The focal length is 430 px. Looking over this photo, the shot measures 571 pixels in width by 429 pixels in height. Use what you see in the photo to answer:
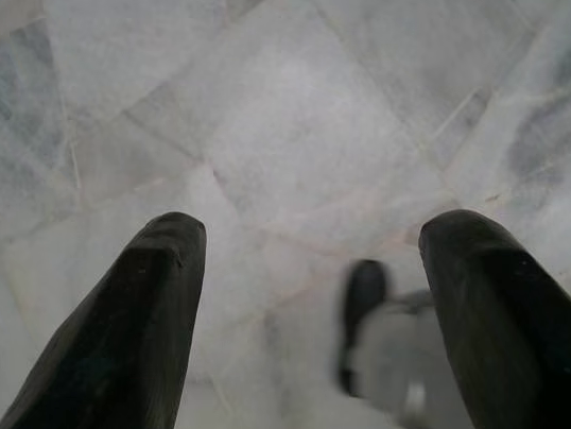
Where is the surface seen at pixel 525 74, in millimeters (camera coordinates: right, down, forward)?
(349, -202, 612)

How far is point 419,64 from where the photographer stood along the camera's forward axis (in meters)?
0.620

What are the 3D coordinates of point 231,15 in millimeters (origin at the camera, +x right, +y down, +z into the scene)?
(-81, -300, 635)

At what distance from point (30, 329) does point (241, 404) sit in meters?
0.346

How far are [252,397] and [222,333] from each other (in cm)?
10.4

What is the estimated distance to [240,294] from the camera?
2.083ft

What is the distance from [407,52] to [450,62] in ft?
0.212

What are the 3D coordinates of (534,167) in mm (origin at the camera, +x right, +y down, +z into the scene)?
(359, -68, 612)

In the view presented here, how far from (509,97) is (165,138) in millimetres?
511

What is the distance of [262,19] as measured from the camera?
2.073ft

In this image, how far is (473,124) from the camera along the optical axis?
24.27 inches

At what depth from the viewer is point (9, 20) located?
2.175 ft

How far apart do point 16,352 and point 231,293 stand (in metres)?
0.353

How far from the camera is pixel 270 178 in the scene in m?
0.631

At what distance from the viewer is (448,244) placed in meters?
0.088

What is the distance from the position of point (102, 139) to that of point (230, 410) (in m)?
0.452

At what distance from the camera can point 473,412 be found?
0.078 meters

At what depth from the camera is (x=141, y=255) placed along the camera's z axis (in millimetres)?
74
